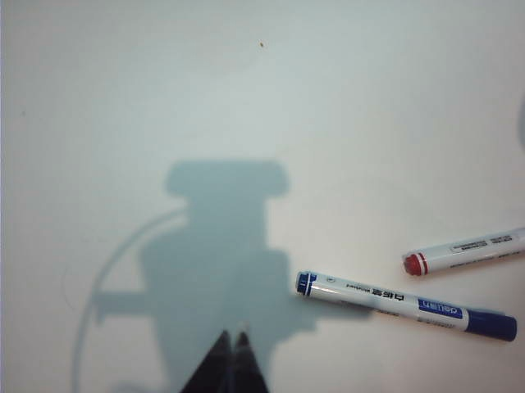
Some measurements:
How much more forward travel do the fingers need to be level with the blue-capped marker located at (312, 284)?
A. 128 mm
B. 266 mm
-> A
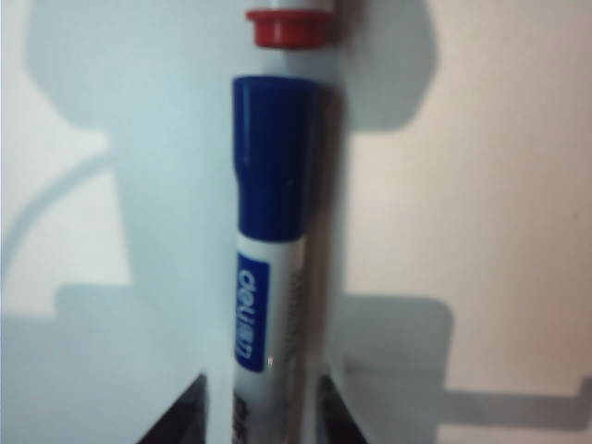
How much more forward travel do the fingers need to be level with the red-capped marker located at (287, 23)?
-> 13 mm.
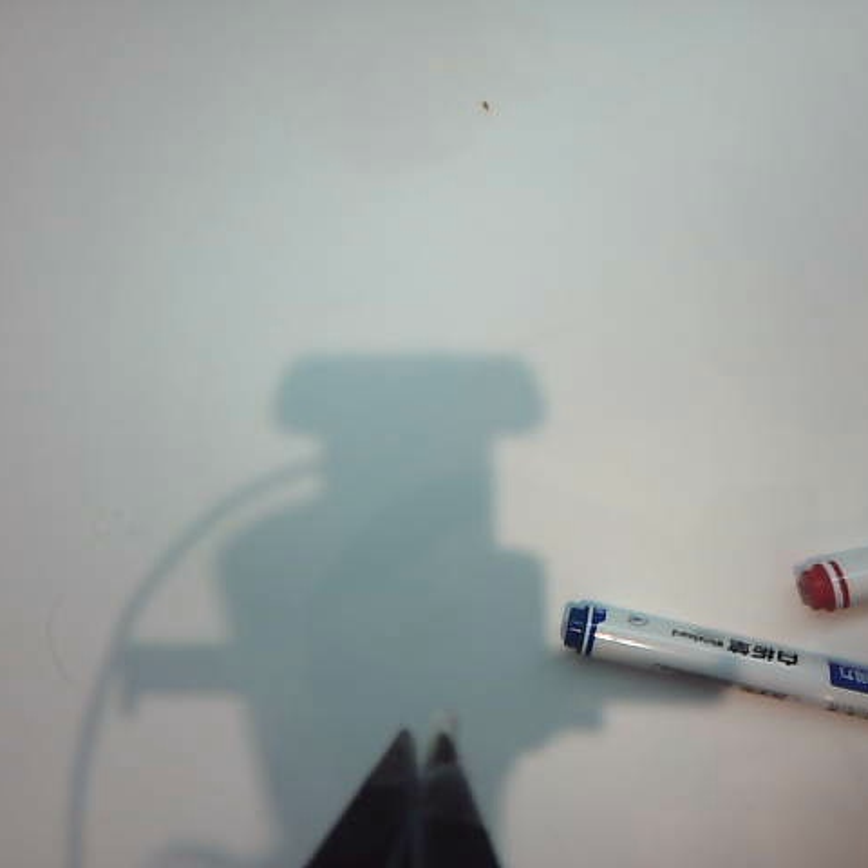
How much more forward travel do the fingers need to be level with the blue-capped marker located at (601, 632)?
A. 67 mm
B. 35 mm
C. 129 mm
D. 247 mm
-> C
